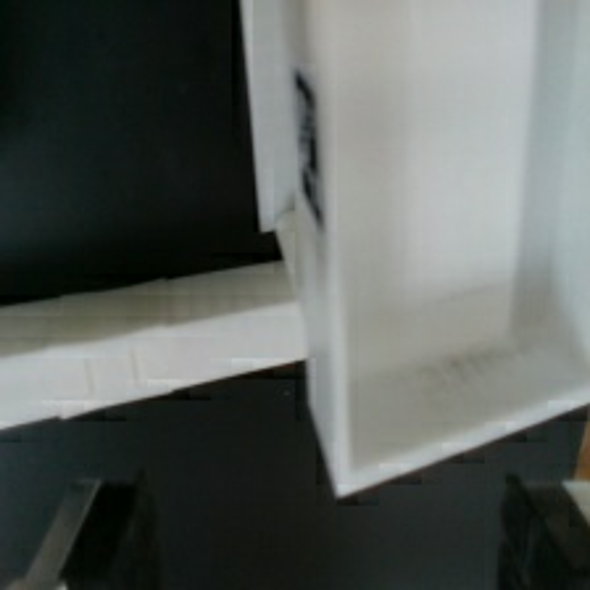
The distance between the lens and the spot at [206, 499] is 26.1 centimetres.
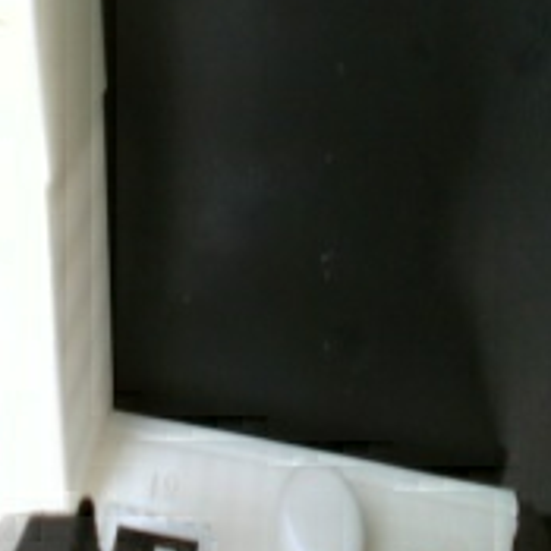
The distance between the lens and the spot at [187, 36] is 10.9 centimetres.
